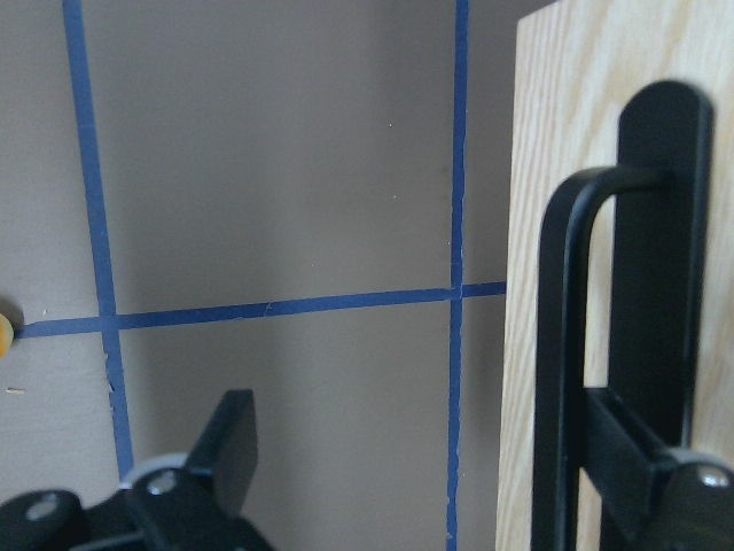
> Does the gap between the lens and pixel (x=150, y=124) exceed 50 centimeters?
No.
> Tell me how far into the scene pixel (x=428, y=223) sits, measured from the camera. No need to be exact.
It's about 39 centimeters away.
> Tell me if pixel (x=1, y=239) is farther away than pixel (x=397, y=427).
No.
> What's the depth to pixel (x=359, y=129)? No need to be exact.
Roughly 36 centimeters.
> Check: pixel (x=247, y=234) nearer than 30 centimeters to camera?
No.
> Can you measure pixel (x=1, y=239) to pixel (x=428, y=223)? No need to be exact.
Looks like 27 centimeters.
> Compute the depth of pixel (x=609, y=186) in camera coordinates. No need to be exact.
Depth: 14 centimeters.
